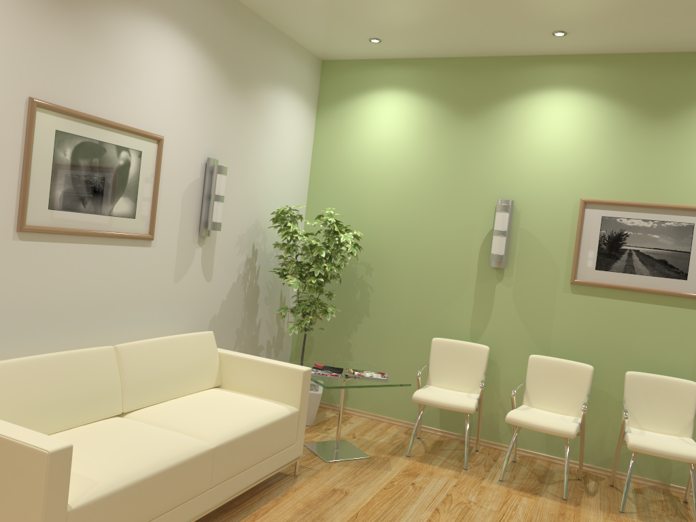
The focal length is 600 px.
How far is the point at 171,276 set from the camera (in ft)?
14.0

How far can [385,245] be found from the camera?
18.3 ft

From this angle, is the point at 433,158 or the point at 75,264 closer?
the point at 75,264

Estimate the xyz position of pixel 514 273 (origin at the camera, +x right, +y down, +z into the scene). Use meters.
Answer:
(1.41, 0.11, 5.11)

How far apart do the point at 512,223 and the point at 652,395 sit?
170 cm

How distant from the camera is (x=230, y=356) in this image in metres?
4.23

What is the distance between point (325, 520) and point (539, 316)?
99.8 inches

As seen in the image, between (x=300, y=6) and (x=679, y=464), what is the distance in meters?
4.52

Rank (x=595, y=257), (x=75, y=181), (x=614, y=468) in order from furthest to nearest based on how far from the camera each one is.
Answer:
1. (x=595, y=257)
2. (x=614, y=468)
3. (x=75, y=181)

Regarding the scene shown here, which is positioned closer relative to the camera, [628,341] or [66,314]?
[66,314]

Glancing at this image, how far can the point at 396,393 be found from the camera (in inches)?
218

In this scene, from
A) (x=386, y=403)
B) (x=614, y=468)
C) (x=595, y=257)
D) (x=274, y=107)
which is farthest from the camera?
(x=386, y=403)

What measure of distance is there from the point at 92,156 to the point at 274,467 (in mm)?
2177

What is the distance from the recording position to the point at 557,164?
498cm

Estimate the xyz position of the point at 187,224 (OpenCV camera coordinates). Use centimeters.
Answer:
(-116, -26, 435)

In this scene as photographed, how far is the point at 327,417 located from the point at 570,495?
2.16 metres

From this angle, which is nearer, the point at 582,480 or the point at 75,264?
the point at 75,264

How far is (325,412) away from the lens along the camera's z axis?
5.65m

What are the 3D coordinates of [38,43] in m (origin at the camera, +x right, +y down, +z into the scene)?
(-1.60, -1.13, 3.12)

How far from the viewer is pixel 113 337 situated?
3.83 meters

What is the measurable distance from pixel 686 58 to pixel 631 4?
1.04 m

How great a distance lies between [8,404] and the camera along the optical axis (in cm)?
276

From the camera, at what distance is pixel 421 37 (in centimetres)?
496
